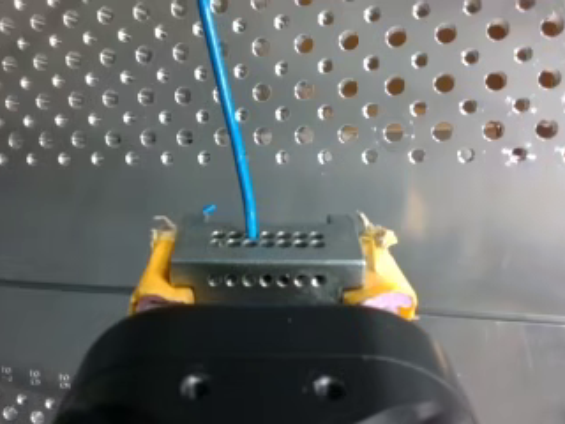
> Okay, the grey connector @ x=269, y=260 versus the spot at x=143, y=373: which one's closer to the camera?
The spot at x=143, y=373.
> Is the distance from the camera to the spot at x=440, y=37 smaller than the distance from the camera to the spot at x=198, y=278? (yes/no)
No.
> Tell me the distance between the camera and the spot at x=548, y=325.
24.4 centimeters.
